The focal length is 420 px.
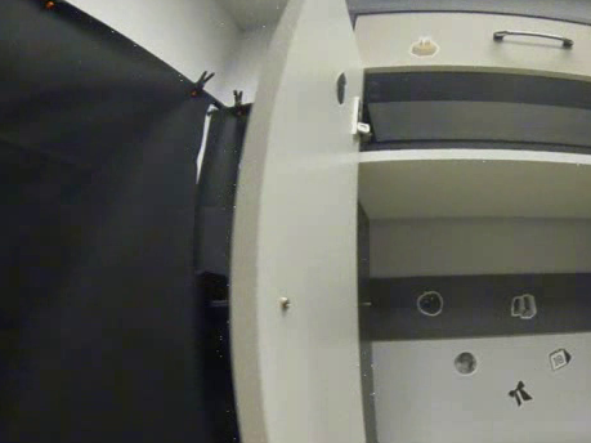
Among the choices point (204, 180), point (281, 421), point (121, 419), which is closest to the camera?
point (281, 421)

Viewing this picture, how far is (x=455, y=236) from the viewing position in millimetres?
647

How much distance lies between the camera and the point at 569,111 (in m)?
0.51

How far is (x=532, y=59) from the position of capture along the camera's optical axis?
44.3cm

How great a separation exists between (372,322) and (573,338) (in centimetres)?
34.4

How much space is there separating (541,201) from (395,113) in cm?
26.7

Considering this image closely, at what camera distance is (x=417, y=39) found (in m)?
0.49

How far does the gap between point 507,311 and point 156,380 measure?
721mm

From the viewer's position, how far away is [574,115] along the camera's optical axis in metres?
0.52

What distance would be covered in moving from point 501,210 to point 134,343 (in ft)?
2.44

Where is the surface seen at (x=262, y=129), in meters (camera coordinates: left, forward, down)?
(0.020, 0.211, -0.054)

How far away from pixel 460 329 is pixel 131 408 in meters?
0.67

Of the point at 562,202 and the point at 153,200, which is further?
the point at 153,200

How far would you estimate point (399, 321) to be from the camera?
24.96 inches

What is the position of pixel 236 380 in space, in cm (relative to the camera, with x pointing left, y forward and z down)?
(3.0, 17.4, 7.6)

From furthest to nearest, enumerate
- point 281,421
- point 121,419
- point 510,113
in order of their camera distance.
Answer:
point 121,419, point 510,113, point 281,421

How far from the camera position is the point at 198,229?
3.441ft

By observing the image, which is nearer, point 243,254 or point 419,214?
point 243,254

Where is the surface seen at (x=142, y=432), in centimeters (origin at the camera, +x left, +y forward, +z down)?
(35.9, 72.2, 43.4)

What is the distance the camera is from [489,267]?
0.62 m

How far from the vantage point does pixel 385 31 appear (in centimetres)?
51.3

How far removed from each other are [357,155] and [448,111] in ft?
0.74

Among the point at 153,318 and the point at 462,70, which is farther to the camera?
the point at 153,318
